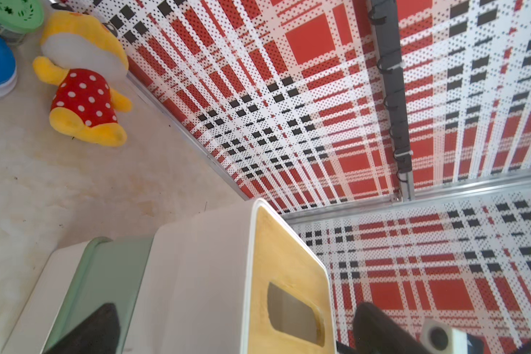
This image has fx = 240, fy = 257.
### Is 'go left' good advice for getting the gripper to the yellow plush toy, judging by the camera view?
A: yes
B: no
A

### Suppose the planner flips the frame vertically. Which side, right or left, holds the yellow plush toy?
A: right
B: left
B

